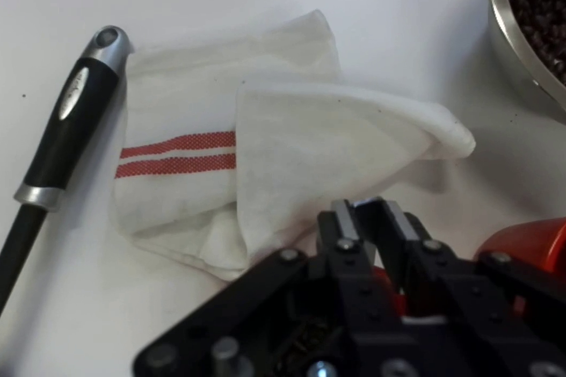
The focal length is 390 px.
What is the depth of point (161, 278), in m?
0.250
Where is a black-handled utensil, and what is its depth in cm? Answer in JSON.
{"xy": [96, 74], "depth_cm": 24.6}
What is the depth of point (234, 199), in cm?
22.7
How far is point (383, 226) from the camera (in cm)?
15.9
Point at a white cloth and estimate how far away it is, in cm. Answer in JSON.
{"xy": [223, 190], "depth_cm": 22.6}
